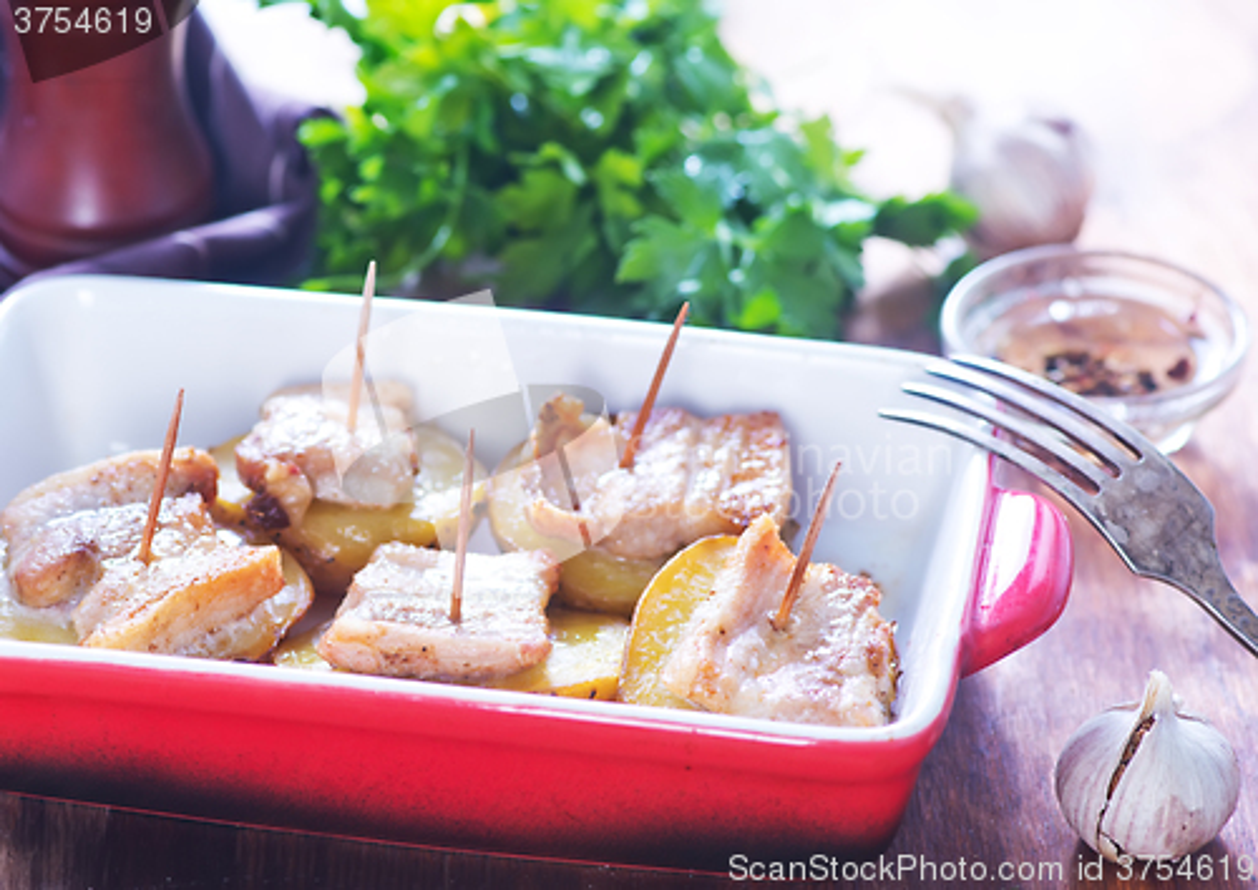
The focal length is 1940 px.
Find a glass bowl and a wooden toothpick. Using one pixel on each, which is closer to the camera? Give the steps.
Glass bowl: at (1105, 333), depth ≈ 65.3 cm
Wooden toothpick: at (464, 529), depth ≈ 48.3 cm
Comparison: 48.3 < 65.3
Answer: wooden toothpick
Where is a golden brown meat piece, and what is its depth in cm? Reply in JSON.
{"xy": [660, 478], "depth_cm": 52.5}
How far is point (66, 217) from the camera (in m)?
0.593
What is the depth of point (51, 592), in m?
0.481
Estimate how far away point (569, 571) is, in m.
0.515
